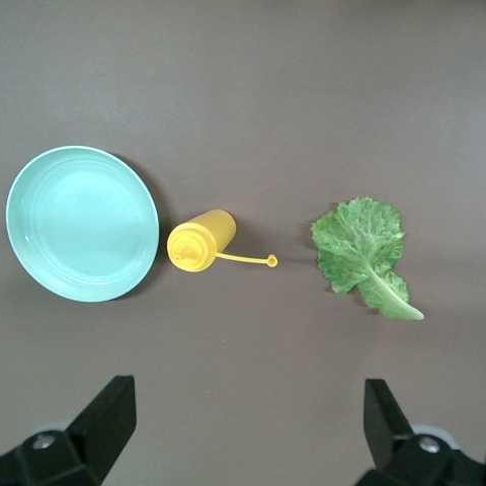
Seen from the camera, is the motion right or left when the hand shifts sideways from where the yellow squeeze bottle at pixel [203, 242] is to where the green lettuce leaf is?
(A) right (B) left
Answer:
A
Which side border of the image, left or right, has more space between it and the green lettuce leaf?
(A) left (B) right
Answer:
A
With a left-right mirroring error, which side of the gripper would the yellow squeeze bottle at pixel [203, 242] show up on in the camera image, right or left?
(A) right (B) left
Answer:
A
Starting at the middle of the photo, does the path to the mint-green plate at pixel [82, 224] head away from or towards the left border?
(A) away from (B) towards
Answer:
B
